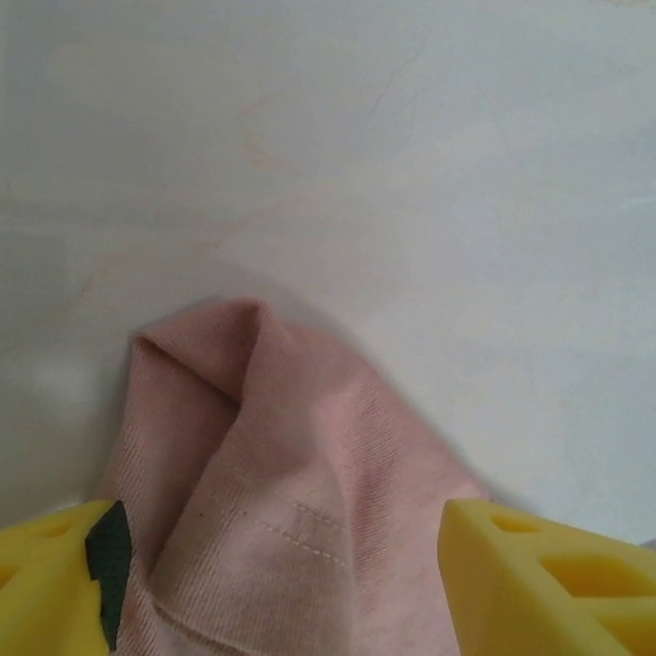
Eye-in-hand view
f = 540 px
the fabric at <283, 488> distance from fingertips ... 1.4 cm
